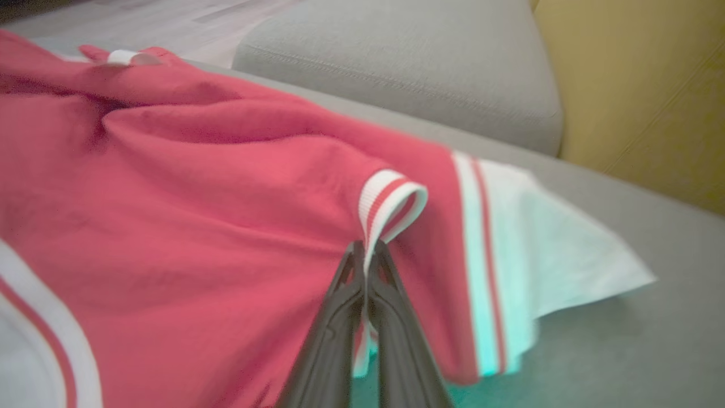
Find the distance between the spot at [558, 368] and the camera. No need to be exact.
About 11cm
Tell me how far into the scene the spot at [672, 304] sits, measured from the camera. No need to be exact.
About 13cm
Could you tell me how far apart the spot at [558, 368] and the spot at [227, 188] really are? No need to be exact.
About 16cm
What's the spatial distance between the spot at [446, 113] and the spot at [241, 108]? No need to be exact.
About 32cm
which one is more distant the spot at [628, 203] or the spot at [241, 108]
The spot at [628, 203]
